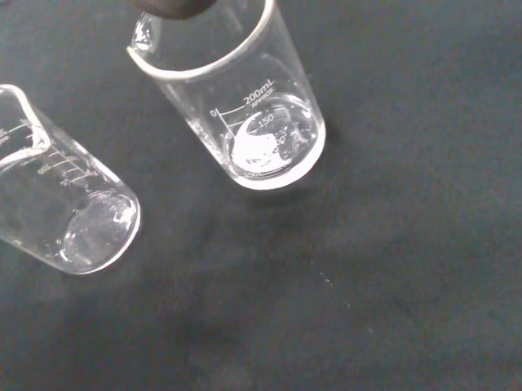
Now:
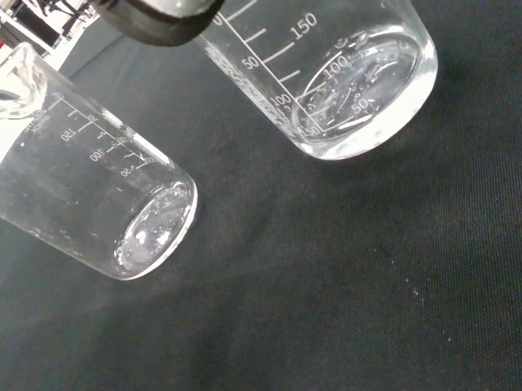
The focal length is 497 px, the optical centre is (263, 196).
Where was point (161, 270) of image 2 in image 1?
[116, 267]
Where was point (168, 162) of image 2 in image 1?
[117, 180]
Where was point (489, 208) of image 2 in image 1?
[363, 232]
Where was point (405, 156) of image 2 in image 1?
[310, 194]
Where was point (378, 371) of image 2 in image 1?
[310, 326]
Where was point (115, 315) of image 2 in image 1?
[76, 304]
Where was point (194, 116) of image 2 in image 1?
[111, 129]
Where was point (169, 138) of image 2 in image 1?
[85, 146]
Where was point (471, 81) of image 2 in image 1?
[346, 148]
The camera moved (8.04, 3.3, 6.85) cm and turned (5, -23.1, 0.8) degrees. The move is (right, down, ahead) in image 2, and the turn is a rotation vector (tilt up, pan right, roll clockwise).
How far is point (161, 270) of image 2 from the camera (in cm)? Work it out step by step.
Match in image 1: (116, 267)
Lens distortion: small
Without the rotation = (116, 267) rotated by (-5, 23.1, -0.8) degrees = (321, 310)
Shift in x = 321 - 161 = 160 px
Pixels from centre = 321 - 263 = 58 px
Depth = (focal length * move right - pixels from centre * move ahead) / shift = (497 * 8.04 - 58 * 6.85) / 160 = (3995.88 - 397.3) / 160 = 3598.58 / 160 = 22.5 cm
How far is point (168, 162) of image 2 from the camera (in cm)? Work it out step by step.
Match in image 1: (117, 180)
Lens distortion: small
Without the rotation = (117, 180) rotated by (-5, 23.1, -0.8) degrees = (322, 224)
Shift in x = 322 - 168 = 154 px
Pixels from centre = 322 - 263 = 59 px
Depth = (focal length * move right - pixels from centre * move ahead) / shift = (497 * 8.04 - 59 * 6.85) / 154 = (3995.88 - 404.15) / 154 = 3591.73 / 154 = 23.3 cm
